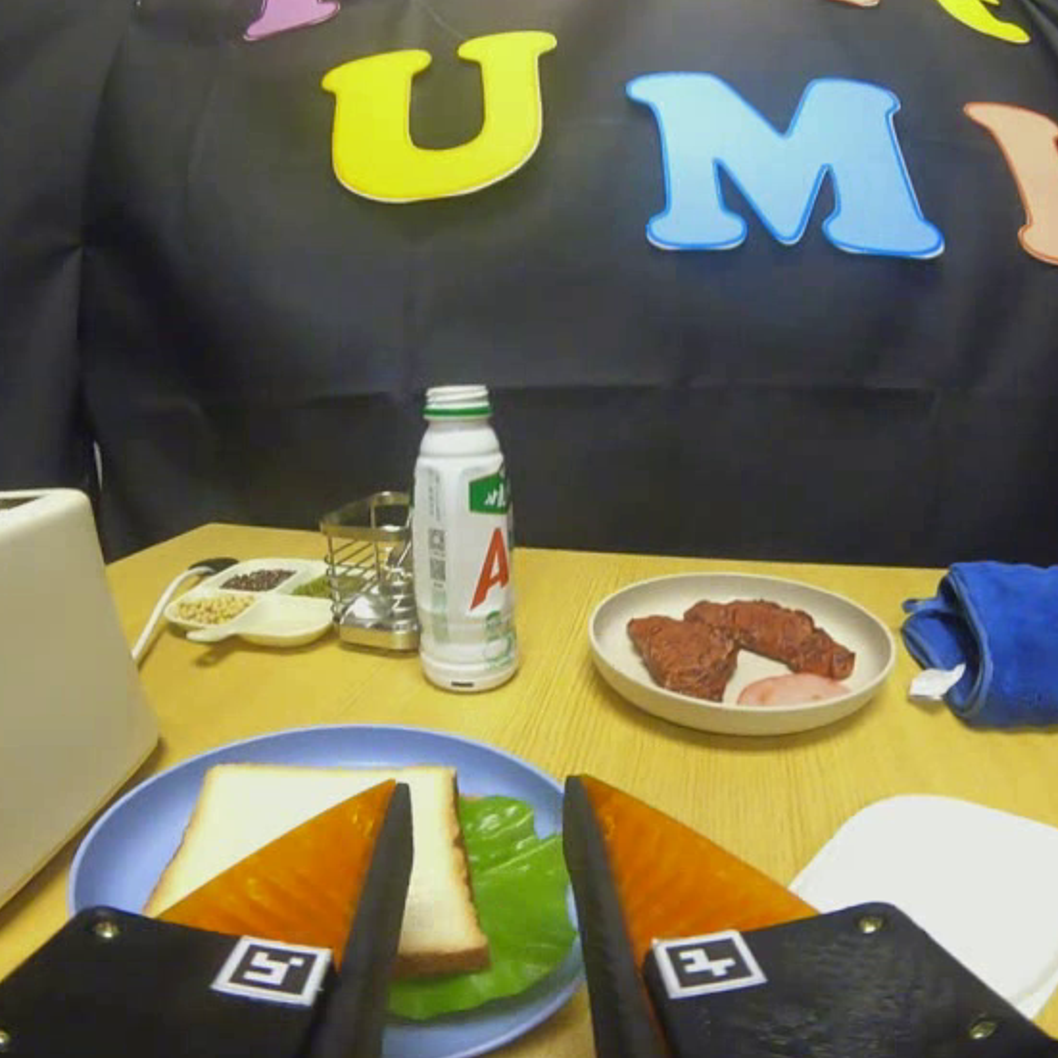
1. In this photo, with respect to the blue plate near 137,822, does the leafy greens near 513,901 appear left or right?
right
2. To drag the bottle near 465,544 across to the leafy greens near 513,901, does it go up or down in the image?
down
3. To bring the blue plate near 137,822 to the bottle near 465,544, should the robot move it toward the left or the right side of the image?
right
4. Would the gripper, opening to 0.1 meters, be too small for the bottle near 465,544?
No.
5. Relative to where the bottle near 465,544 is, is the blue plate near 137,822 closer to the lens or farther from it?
closer
